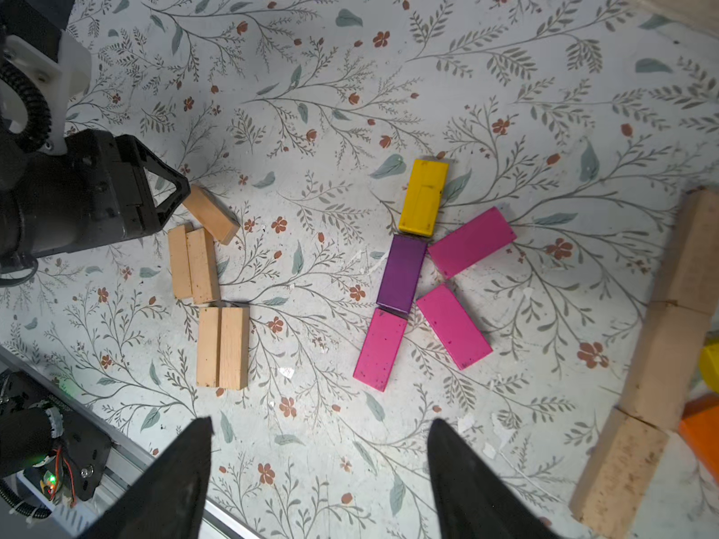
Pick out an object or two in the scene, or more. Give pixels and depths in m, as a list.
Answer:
- magenta block [380, 350]: 0.263 m
- purple block [401, 272]: 0.267 m
- yellow block [422, 197]: 0.269 m
- floral table [510, 69]: 0.279 m

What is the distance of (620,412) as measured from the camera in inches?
9.30

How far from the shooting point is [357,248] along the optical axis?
0.953ft

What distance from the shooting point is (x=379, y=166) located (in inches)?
11.56

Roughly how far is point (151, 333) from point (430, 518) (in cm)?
33.1

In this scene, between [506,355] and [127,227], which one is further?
[506,355]

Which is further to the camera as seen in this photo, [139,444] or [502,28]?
[139,444]

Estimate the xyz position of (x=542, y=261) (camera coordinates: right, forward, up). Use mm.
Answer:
(142, 261, 6)

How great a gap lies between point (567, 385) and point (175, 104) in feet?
1.59

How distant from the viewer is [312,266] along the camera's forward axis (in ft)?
0.98

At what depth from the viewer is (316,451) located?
0.28 m

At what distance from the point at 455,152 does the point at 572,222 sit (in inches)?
4.11

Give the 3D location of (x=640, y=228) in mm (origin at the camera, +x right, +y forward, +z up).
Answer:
(204, 251, 28)

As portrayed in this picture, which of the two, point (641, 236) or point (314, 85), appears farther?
point (314, 85)

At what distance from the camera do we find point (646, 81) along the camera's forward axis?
0.26m

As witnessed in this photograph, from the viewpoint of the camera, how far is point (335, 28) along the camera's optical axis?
31.7 centimetres

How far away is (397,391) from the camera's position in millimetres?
272

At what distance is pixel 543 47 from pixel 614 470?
1.000 feet
